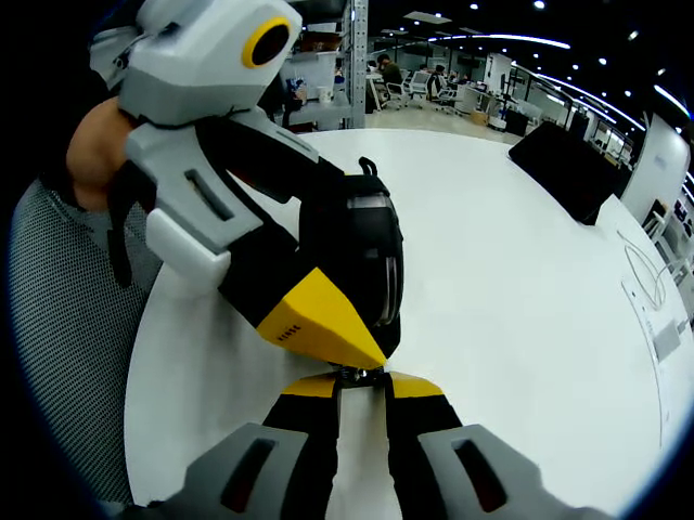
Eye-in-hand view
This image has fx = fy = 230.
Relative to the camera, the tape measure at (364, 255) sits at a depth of 8.7cm.
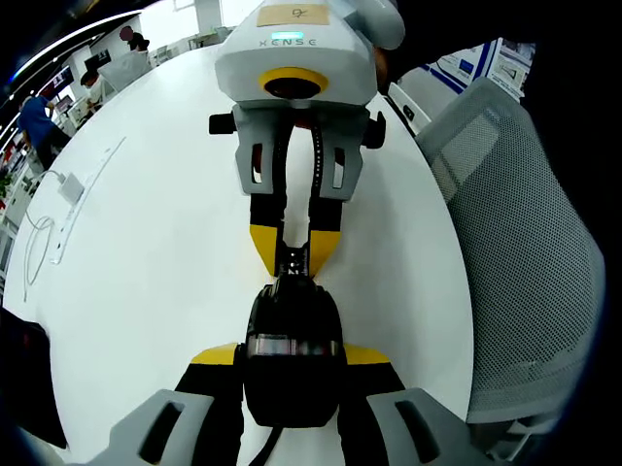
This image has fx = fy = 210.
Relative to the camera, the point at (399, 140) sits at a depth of 27.5cm.
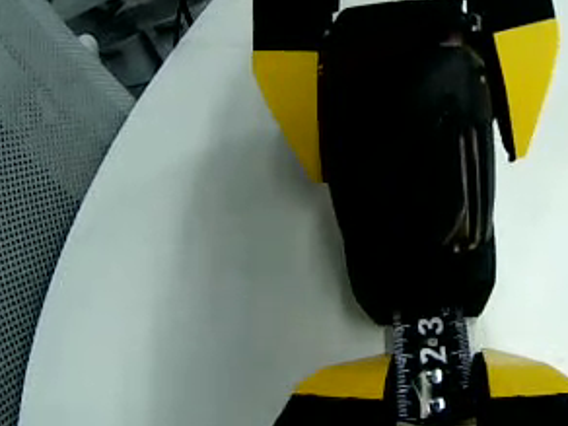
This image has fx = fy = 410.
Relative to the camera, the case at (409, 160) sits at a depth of 9.1cm.
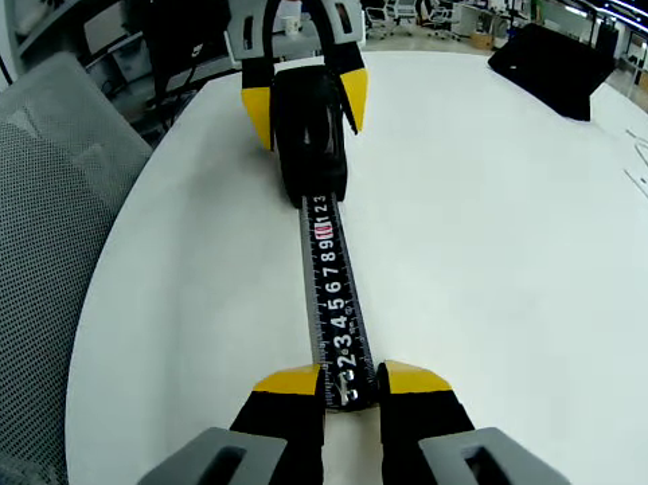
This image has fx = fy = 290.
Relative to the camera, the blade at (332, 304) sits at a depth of 13.9cm.
